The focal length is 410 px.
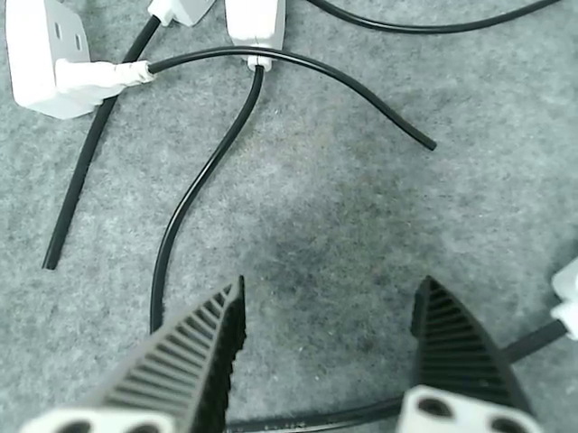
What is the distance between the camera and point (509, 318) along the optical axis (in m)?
0.149

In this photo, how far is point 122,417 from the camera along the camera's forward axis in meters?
0.074

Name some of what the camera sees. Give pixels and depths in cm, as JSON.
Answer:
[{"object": "white socket", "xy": [36, 55], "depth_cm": 16.9}, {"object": "plug", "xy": [255, 17], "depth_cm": 15.6}]

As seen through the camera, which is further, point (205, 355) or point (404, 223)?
point (404, 223)

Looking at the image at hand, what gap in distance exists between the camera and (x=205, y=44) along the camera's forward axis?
19.9 cm

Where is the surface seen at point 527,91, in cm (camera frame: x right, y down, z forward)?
(10.0, -5.3, 16.9)

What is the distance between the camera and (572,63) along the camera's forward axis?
0.170 meters

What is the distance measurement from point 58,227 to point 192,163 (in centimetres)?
6.6

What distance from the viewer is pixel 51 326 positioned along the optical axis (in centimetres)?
17.5

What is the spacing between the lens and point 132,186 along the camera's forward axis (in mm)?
185

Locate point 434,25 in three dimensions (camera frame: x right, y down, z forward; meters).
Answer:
(0.066, -0.086, 0.183)

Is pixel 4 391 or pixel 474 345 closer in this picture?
pixel 474 345

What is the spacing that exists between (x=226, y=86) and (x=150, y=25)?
0.047 meters

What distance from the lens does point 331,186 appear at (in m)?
0.172

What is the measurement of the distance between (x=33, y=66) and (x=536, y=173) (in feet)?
0.686

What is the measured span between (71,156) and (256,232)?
9.9cm

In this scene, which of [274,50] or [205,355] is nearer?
[205,355]

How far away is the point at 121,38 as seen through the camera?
20.9cm
